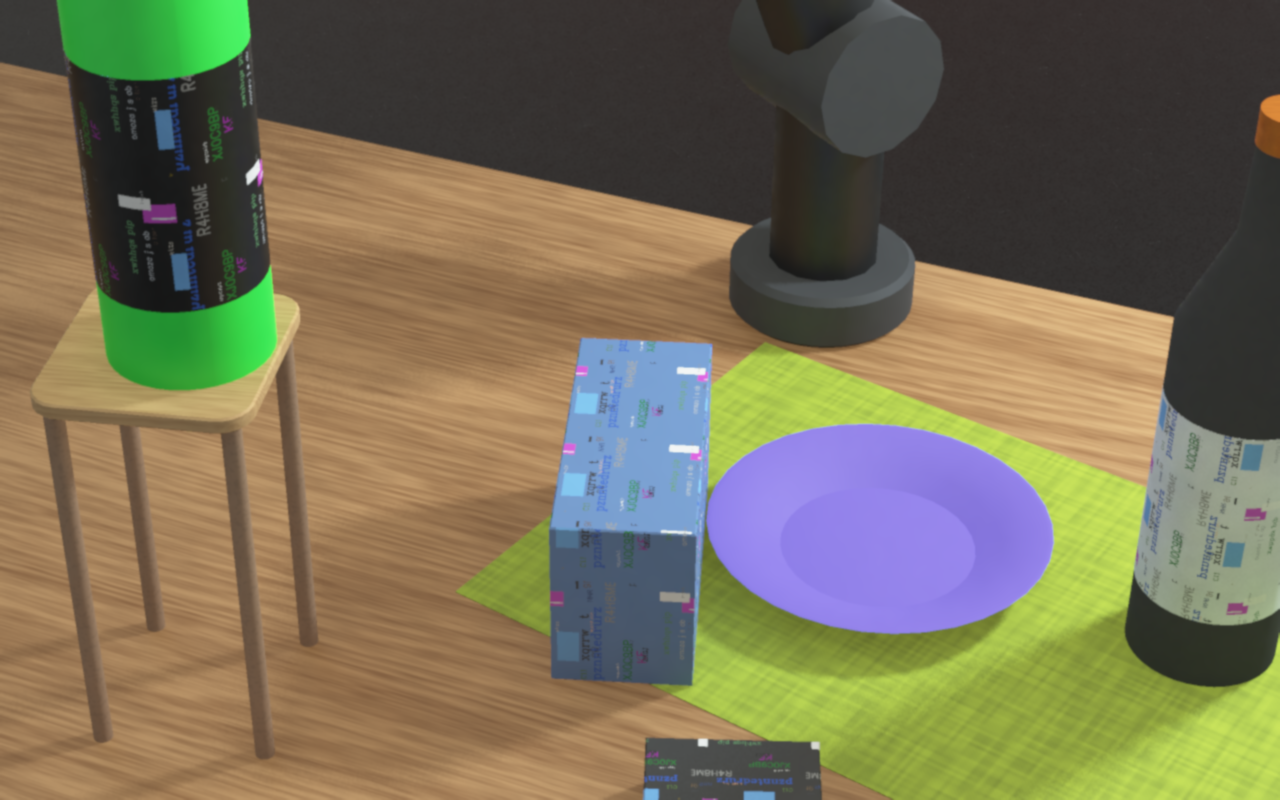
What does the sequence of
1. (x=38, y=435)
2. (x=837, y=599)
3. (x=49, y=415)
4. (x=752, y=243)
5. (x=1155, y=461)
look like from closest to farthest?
(x=49, y=415), (x=1155, y=461), (x=837, y=599), (x=38, y=435), (x=752, y=243)

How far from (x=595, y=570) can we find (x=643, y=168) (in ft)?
6.980

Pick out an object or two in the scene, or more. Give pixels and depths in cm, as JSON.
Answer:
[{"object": "plate", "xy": [880, 528], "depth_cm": 129.2}]

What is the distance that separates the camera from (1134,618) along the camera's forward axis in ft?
3.962

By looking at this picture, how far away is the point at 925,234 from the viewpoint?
3104 millimetres

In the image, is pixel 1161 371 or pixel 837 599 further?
pixel 1161 371

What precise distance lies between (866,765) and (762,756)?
0.210ft

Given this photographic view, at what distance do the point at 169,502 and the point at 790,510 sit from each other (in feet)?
1.113

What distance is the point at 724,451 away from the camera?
135.7 cm

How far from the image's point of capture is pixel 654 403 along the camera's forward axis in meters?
1.228

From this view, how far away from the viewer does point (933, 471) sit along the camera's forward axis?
132.4 cm

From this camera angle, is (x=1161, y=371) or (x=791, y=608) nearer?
(x=791, y=608)

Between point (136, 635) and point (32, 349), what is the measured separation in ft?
0.940

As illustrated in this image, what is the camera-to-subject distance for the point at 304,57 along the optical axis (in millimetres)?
3513

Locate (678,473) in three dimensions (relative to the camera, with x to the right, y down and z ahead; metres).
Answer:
(0.019, 0.036, 1.178)

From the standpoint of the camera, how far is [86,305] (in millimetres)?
1103

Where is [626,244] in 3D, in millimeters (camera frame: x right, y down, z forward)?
(-9, -100, 1548)

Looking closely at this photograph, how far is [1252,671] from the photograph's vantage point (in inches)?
47.03
